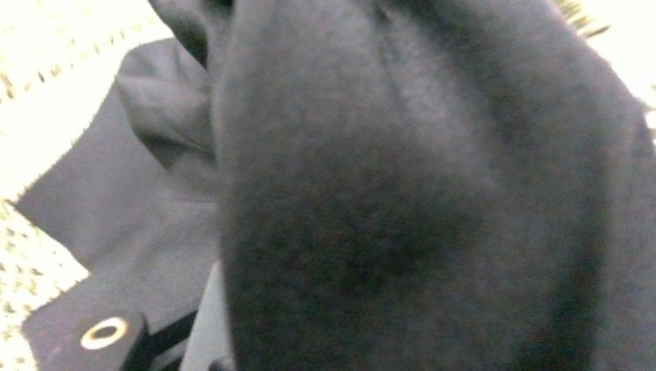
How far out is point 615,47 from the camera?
25.4 cm
